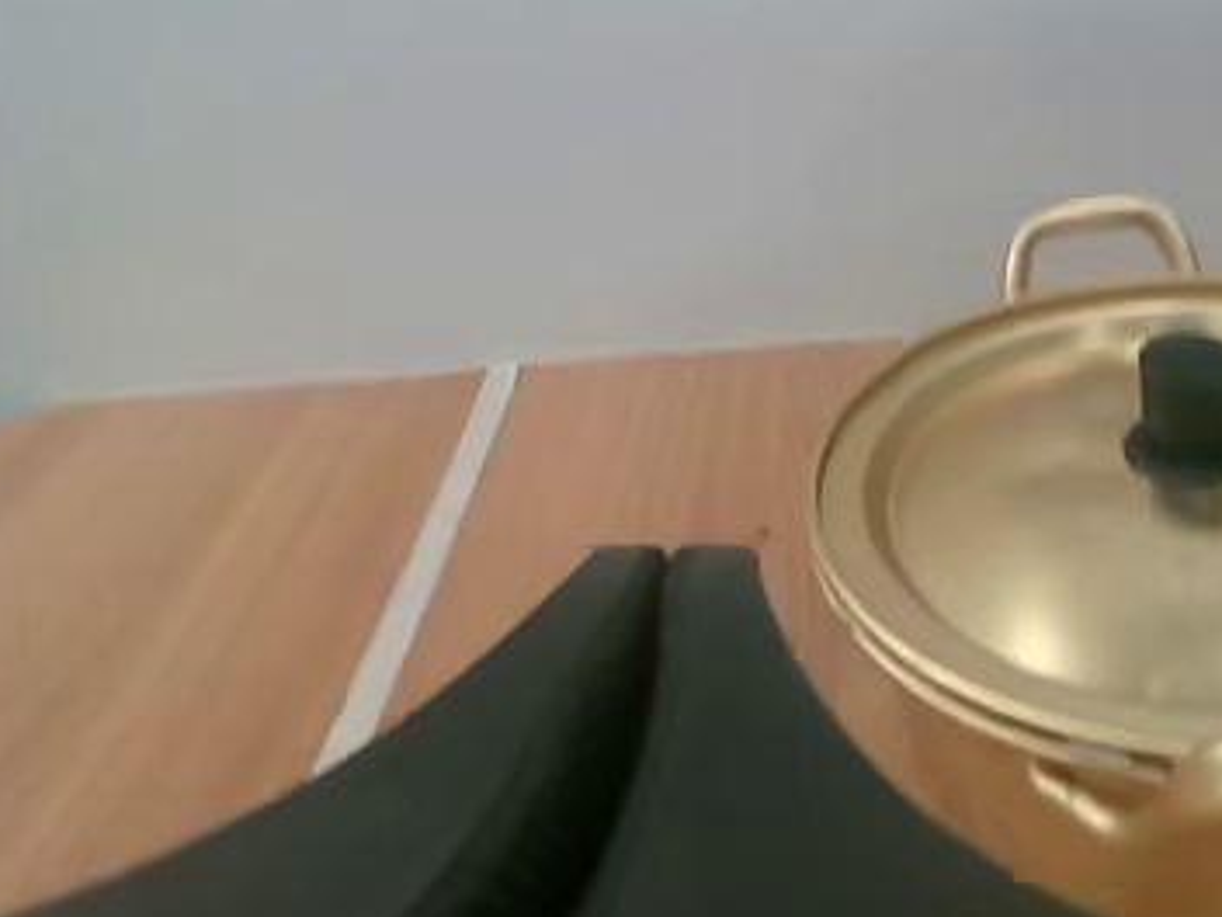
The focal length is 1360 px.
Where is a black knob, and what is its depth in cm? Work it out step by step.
Pixel: (1185, 404)
Edges: (1189, 328), (1189, 481)
Size in the image = 481 − 328 = 153 px
Real size ≈ 3.2 cm
Distance from the camera = focal length × real size ÷ size in the image = 1360 × 3.2 ÷ 153 = 28.4 cm
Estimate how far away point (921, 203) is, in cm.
49.0
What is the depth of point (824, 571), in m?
0.276
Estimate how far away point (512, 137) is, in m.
0.480
